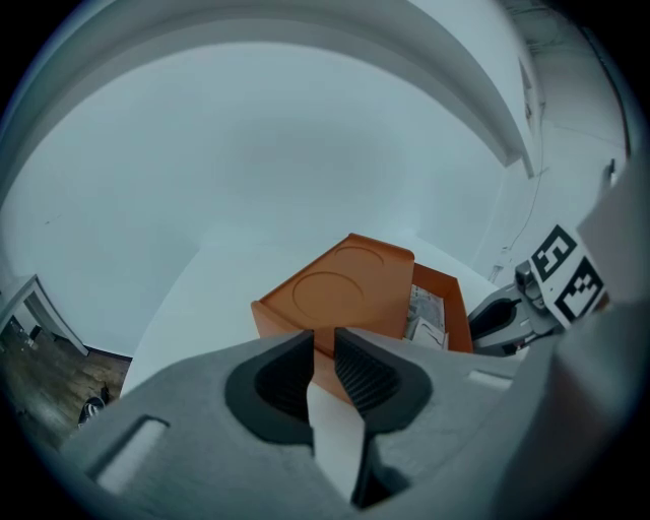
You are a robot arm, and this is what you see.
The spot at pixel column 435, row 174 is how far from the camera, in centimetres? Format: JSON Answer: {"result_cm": 48.8}
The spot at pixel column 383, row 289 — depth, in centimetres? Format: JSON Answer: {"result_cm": 19.3}
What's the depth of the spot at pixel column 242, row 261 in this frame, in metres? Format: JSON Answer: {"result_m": 0.363}
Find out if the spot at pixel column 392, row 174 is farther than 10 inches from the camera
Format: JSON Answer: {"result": true}
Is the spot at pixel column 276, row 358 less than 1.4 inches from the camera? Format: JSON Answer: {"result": false}
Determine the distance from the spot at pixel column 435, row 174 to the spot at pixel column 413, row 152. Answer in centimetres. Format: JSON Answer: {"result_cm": 14.9}
